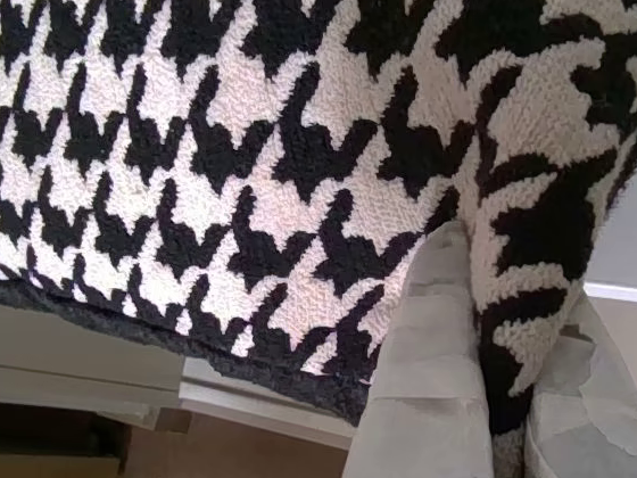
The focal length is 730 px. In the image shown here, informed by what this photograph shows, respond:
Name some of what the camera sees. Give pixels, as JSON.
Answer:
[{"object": "houndstooth fabric", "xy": [199, 108]}]

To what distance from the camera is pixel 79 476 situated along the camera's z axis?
3.172ft

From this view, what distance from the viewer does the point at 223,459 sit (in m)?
0.910

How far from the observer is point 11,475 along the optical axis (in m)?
0.891

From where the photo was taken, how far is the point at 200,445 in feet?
3.072
